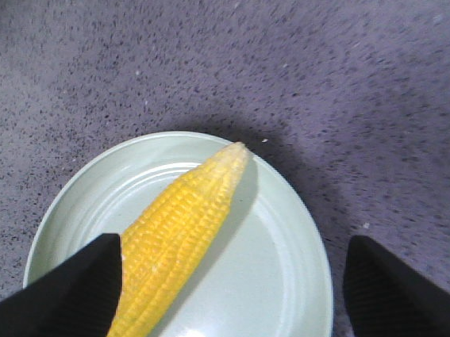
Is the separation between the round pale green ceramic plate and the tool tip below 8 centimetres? No
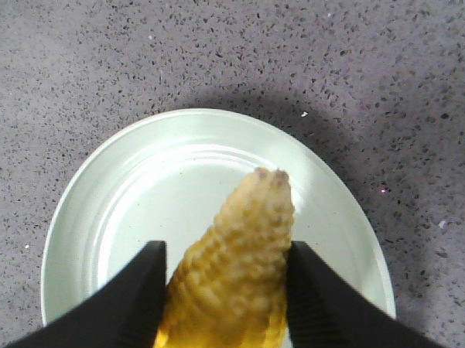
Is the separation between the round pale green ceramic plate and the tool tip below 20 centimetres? Yes
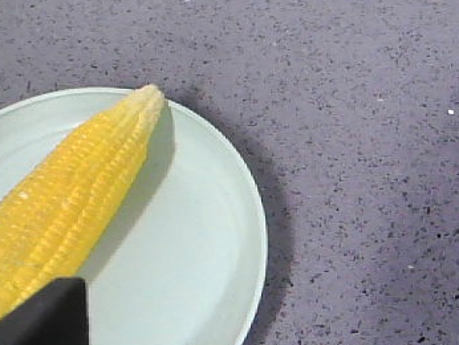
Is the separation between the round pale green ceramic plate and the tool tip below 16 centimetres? No
